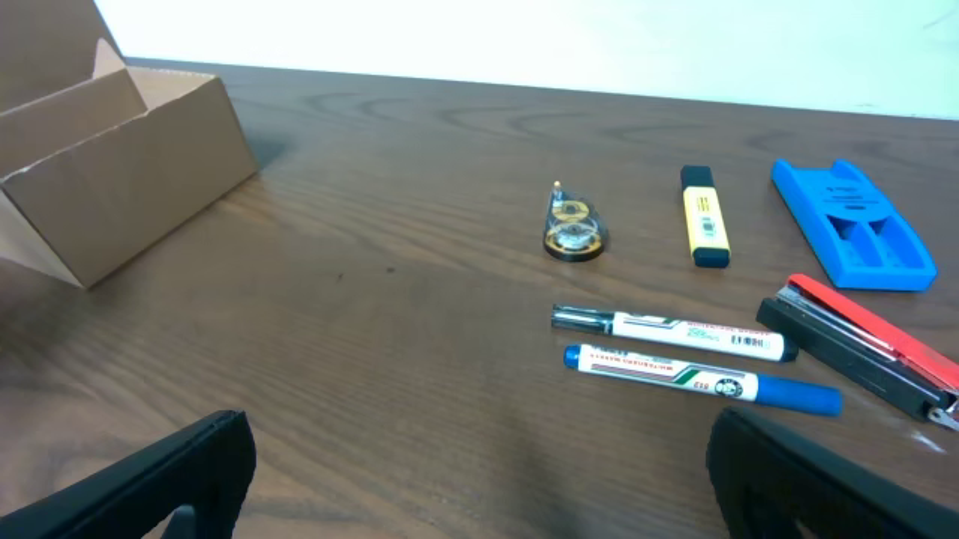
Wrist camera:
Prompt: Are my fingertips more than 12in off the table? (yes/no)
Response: no

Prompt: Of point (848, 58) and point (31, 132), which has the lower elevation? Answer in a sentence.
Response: It's point (848, 58).

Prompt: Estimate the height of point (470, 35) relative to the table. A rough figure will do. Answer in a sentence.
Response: It's 2in up.

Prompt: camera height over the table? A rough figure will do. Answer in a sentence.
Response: The camera is at 9in.

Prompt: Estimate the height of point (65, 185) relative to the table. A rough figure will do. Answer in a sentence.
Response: It's 3in up.

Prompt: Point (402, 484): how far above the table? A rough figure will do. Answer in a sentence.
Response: Its height is 0in.

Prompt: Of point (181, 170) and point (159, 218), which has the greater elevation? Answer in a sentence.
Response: It's point (181, 170).

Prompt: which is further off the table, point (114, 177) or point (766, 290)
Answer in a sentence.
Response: Point (114, 177) is higher.

